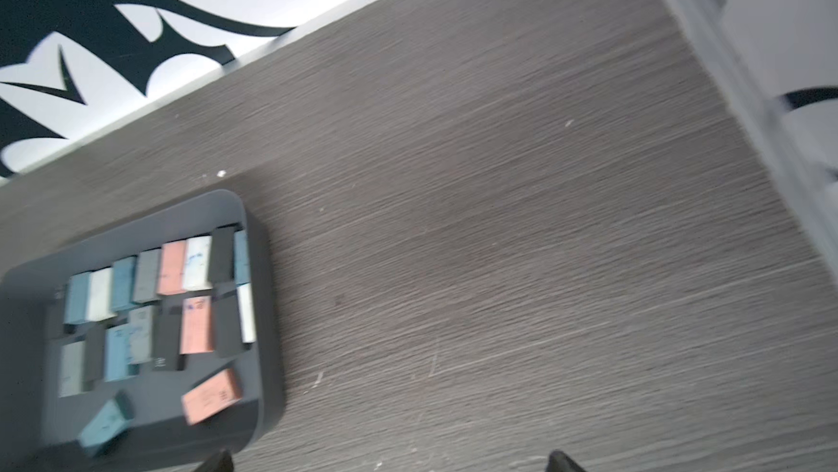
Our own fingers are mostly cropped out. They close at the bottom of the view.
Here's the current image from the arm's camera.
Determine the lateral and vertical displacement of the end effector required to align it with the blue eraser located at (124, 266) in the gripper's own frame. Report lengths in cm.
The sideways and vertical offset from the gripper's axis to the blue eraser located at (124, 266) is 26.3 centimetres to the left and 3.9 centimetres down.

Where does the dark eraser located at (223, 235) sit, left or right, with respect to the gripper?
That's left.

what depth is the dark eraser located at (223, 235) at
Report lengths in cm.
The depth is 28.8 centimetres.

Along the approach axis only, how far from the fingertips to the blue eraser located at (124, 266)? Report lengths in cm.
That'd be 21.9 centimetres.

